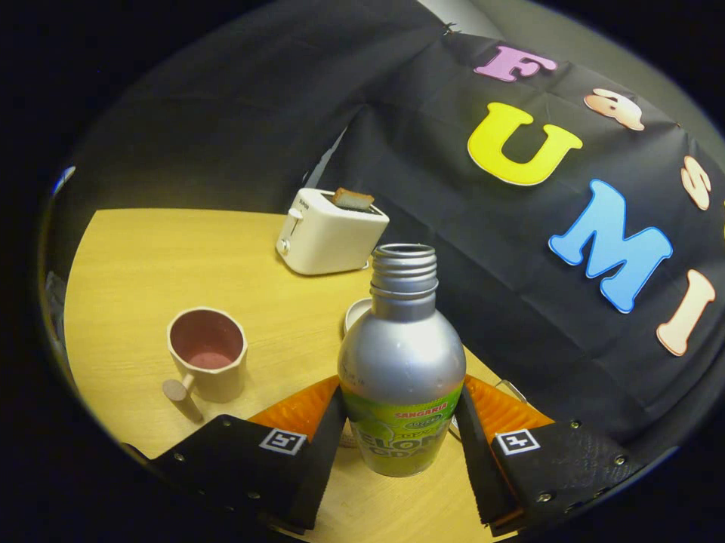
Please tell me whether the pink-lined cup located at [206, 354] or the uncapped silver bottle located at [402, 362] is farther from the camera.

The pink-lined cup.

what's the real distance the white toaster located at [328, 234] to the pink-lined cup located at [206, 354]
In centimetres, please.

33.3 centimetres.

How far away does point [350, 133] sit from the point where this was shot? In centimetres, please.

96.0 centimetres.

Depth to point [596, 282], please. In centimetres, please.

41.8 centimetres.

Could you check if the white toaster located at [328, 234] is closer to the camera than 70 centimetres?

Yes.

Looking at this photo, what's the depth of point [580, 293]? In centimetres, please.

44.8 centimetres.

